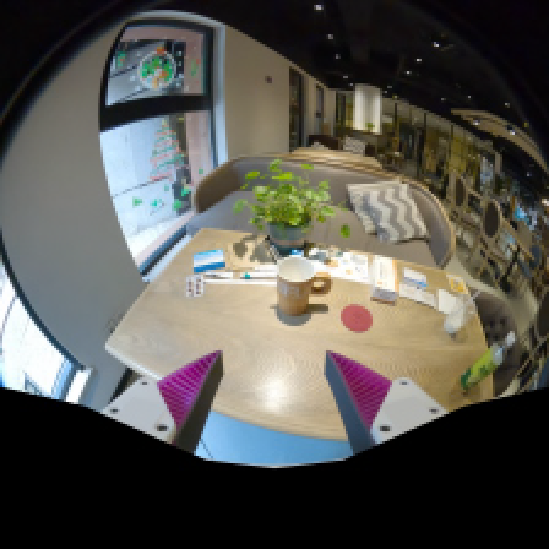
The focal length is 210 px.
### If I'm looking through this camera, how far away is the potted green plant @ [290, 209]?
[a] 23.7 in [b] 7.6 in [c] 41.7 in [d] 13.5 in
a

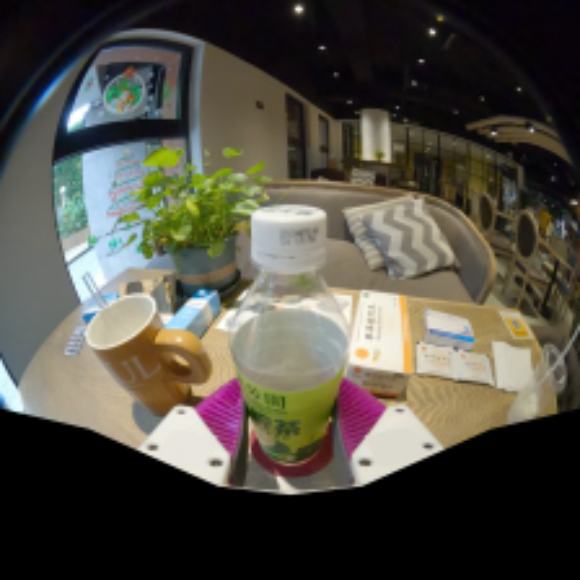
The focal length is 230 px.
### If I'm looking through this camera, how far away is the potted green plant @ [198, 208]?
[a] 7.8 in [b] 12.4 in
b

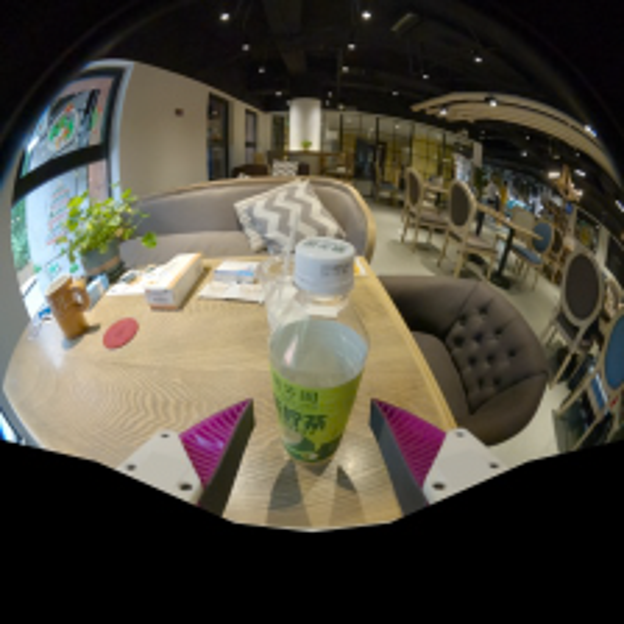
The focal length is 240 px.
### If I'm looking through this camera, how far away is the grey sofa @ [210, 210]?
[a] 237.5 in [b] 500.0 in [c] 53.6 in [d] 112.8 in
c

